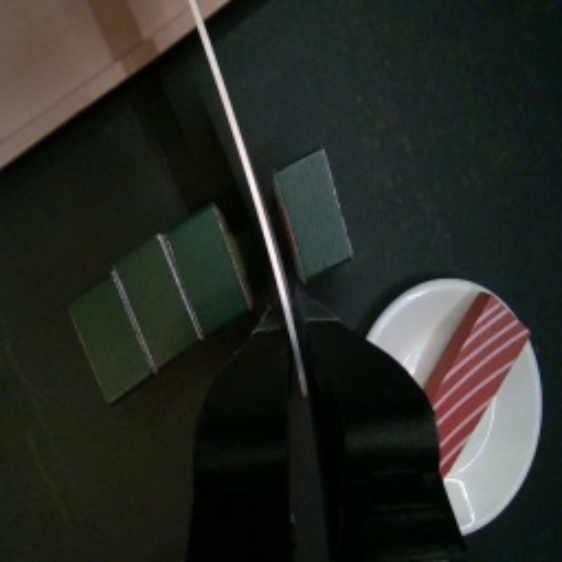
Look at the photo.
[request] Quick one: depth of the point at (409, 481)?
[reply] ~7.2 cm
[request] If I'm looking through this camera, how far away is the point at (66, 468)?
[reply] ~16.8 cm
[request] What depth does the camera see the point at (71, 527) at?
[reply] ~16.9 cm
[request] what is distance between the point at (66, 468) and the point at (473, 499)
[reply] ~20.6 cm
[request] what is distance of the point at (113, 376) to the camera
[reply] ~13.1 cm
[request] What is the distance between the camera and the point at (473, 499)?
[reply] ~17.8 cm
